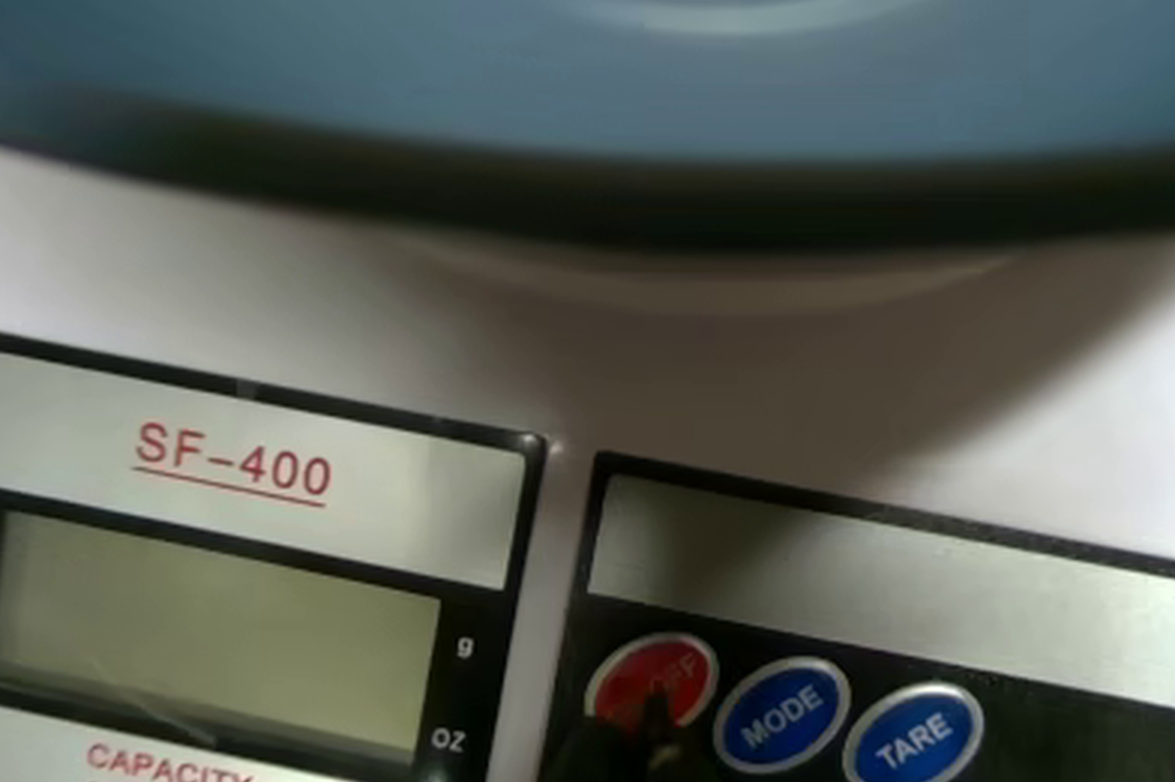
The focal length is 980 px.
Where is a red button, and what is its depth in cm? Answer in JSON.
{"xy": [651, 675], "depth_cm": 10.5}
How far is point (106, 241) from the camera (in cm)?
10.9
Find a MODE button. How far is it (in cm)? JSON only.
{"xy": [780, 711], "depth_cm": 10.5}
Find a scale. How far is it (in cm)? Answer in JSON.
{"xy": [76, 268], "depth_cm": 10.9}
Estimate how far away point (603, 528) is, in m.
0.10
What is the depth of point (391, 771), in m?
0.11
